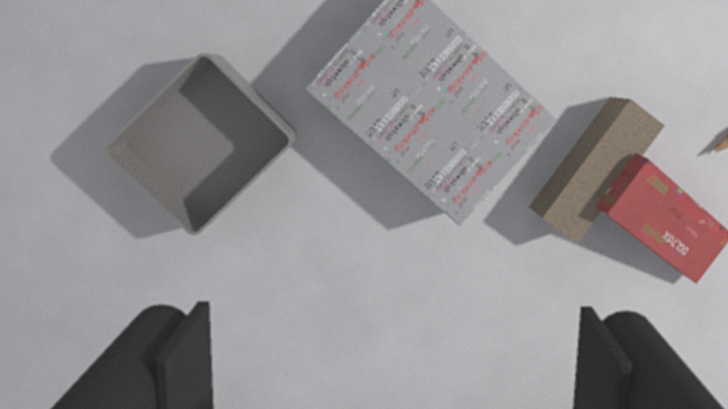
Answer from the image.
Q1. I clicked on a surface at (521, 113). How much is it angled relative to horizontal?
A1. 0 deg.

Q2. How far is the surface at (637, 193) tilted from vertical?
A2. 71 deg.

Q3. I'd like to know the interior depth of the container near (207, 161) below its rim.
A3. 1.4 inches.

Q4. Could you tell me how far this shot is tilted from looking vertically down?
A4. 13 deg.

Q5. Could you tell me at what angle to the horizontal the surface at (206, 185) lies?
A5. 0 deg.

